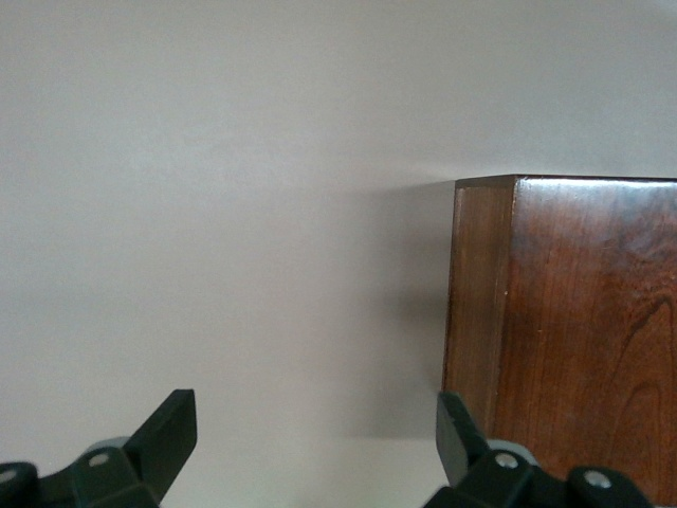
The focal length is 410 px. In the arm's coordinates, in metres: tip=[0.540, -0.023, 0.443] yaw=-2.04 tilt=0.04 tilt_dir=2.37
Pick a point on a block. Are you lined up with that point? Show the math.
Block: at (561, 357)
Going straight down, the gripper lands at: (338, 263)
Error right in the picture ≈ 0.225 m
Error up in the picture ≈ -0.070 m
Picture right, in the arm's axes = (cos(yaw), sin(yaw)) = (cos(-2.04), sin(-2.04)) = (-0.452, -0.892)
Picture up, in the arm's axes = (-sin(yaw), cos(yaw)) = (0.892, -0.452)
Move = error right × picture right + error up × picture up = 0.225 × (-0.452, -0.892) + (-0.070) × (0.892, -0.452) = (-0.164, -0.169) m
New position = tip + move = (0.540, -0.023) + (-0.164, -0.169) = (0.376, -0.192) m
Distance to move = √((-0.164)² + (-0.169)²) = 0.235 m
Lined up (within 0.02 m)? 0.235 ≥ 0.02, so no
